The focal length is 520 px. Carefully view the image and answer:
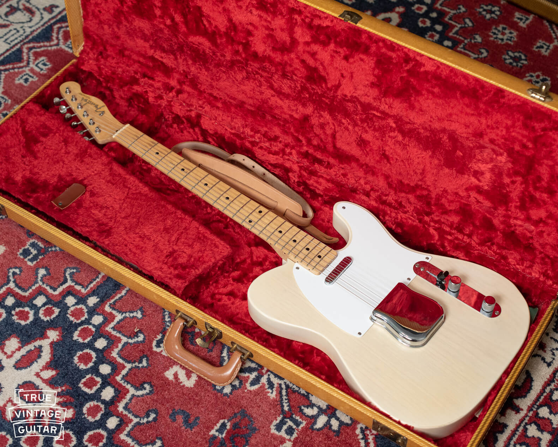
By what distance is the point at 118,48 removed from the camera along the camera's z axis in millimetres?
1545

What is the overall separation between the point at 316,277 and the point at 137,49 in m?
0.85

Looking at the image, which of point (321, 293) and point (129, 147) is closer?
point (321, 293)

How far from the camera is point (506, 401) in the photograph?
135 cm

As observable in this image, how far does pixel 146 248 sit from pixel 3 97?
914mm

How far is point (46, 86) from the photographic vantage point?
1.61 metres

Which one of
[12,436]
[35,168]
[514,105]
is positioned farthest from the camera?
[35,168]

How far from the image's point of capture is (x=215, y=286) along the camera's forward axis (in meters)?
1.42

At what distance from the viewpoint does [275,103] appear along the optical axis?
4.54 ft

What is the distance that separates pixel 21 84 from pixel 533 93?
5.51 ft

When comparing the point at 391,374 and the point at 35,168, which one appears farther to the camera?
the point at 35,168

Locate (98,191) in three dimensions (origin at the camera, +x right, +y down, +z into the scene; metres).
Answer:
(-0.52, -0.09, 1.49)

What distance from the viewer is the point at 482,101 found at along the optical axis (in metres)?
1.10

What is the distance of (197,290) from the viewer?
4.58 feet

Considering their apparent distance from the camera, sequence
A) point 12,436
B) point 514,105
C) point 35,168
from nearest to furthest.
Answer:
point 514,105 < point 12,436 < point 35,168

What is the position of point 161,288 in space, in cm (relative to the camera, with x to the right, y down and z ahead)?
(-30, 17, 132)

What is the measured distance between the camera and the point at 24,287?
4.86ft

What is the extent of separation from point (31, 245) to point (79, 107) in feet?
1.42

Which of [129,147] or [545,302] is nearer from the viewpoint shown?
[545,302]

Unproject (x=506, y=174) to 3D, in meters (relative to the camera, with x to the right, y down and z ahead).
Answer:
(0.52, -0.11, 1.17)

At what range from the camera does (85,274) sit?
1.51 meters

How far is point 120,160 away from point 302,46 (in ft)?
2.32

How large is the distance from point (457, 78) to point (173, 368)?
100 centimetres
